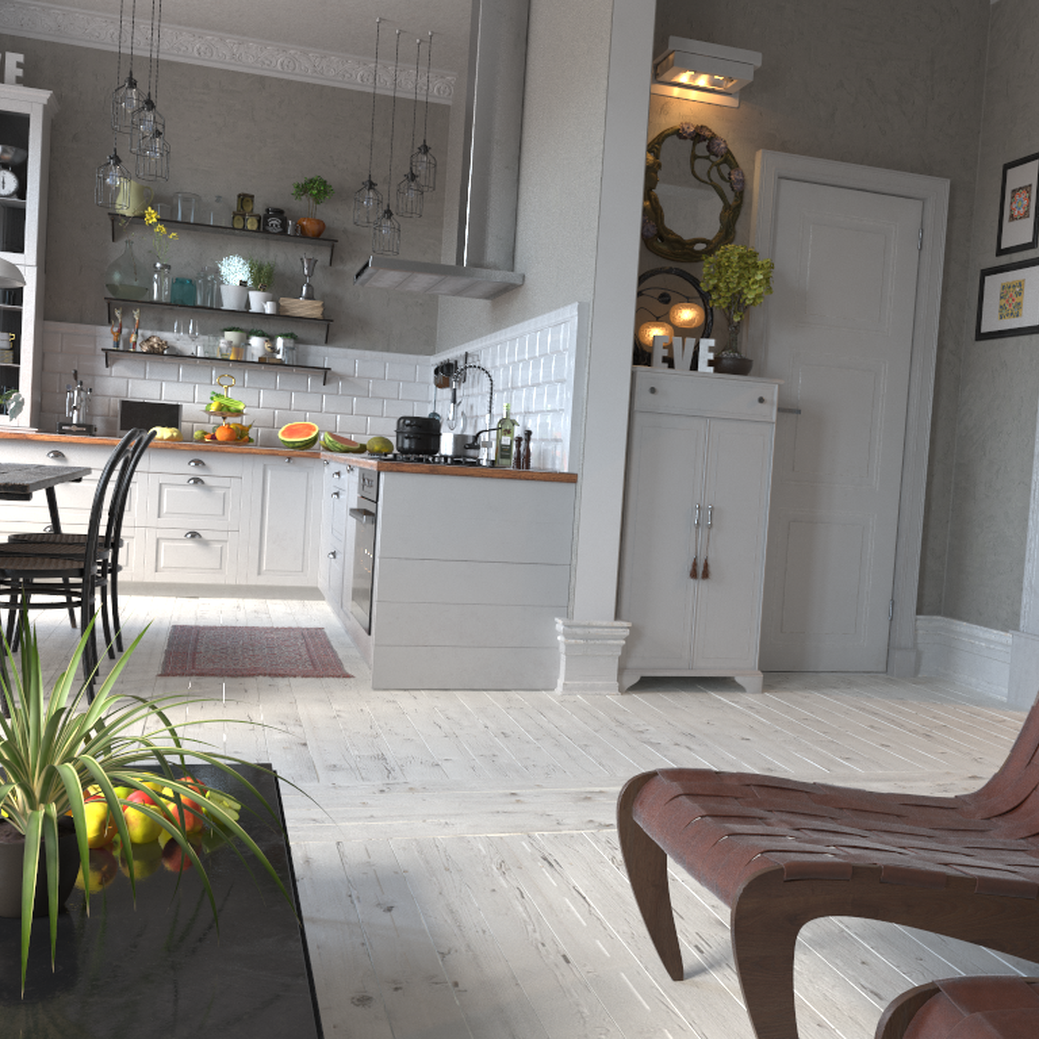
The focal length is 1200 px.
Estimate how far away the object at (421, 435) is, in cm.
470.1
